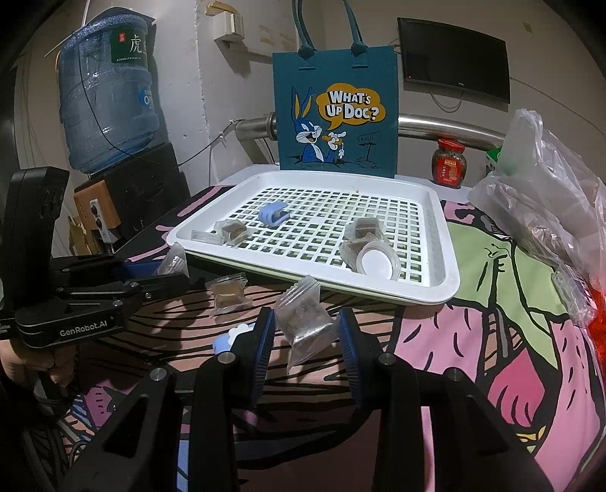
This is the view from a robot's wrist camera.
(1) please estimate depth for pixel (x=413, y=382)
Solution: 6.2 cm
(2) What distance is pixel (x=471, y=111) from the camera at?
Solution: 100.6 cm
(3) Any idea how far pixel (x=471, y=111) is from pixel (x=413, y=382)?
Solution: 171.1 cm
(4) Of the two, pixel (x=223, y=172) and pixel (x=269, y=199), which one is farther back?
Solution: pixel (x=223, y=172)
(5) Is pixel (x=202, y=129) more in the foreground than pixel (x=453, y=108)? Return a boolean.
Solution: true
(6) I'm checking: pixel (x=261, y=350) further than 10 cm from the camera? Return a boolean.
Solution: false
